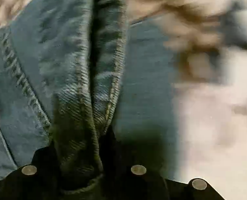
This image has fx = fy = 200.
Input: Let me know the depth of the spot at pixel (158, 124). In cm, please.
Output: 15.6 centimetres
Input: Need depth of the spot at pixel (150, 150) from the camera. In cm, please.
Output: 15.7 centimetres
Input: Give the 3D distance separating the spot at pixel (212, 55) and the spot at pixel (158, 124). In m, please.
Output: 0.071 metres
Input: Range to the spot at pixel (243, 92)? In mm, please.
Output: 143 millimetres
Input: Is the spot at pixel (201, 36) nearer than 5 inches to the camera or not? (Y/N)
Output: N
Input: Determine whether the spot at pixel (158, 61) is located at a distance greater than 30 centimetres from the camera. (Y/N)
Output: N
